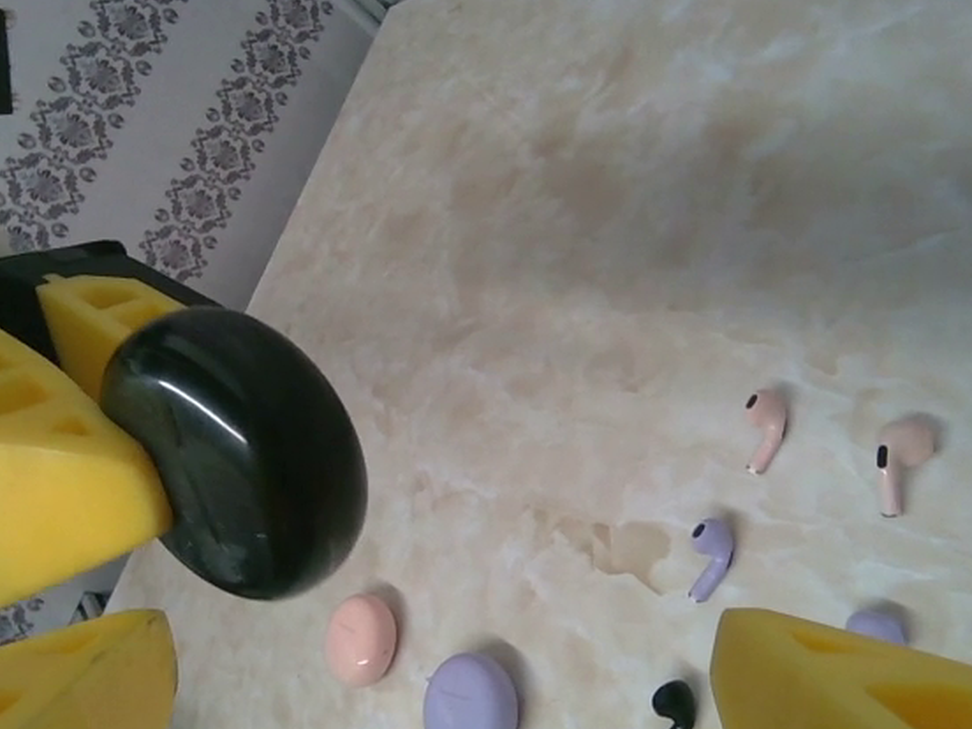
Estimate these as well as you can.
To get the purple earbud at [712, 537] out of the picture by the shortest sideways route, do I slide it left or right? right
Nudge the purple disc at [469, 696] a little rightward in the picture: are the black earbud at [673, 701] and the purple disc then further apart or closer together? closer together
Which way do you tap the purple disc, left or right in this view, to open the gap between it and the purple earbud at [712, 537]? left
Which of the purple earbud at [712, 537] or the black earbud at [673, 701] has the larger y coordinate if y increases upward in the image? the purple earbud
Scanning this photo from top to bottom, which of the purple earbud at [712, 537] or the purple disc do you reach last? the purple disc
